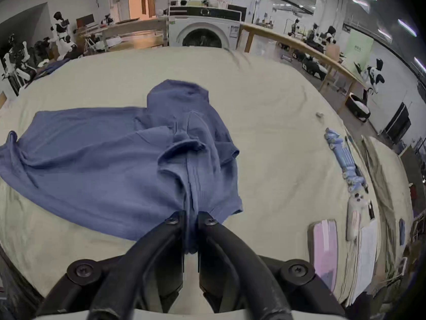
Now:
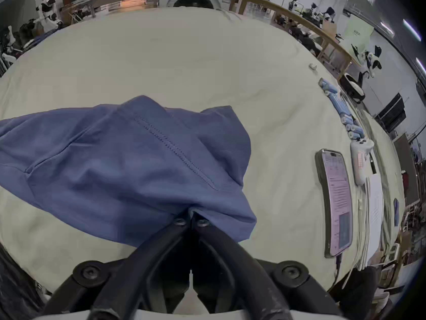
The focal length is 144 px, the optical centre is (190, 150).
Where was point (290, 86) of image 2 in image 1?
[294, 153]
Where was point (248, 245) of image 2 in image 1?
hidden
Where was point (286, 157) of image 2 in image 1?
[279, 235]
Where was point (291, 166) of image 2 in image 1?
[282, 241]
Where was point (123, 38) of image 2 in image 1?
[136, 96]
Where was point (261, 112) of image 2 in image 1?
[263, 194]
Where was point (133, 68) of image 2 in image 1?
hidden
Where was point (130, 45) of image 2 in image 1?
hidden
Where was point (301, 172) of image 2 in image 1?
[290, 244]
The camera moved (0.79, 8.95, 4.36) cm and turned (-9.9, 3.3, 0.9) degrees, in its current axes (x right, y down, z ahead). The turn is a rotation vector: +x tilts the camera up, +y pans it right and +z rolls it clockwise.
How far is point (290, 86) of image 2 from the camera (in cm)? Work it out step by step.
Match in image 1: (294, 153)
Lens distortion: too large to triangulate
Estimated depth ≈ 23.7 cm
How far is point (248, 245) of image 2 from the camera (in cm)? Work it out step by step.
Match in image 1: hidden, so can't triangulate
Estimated depth ≈ 11.2 cm
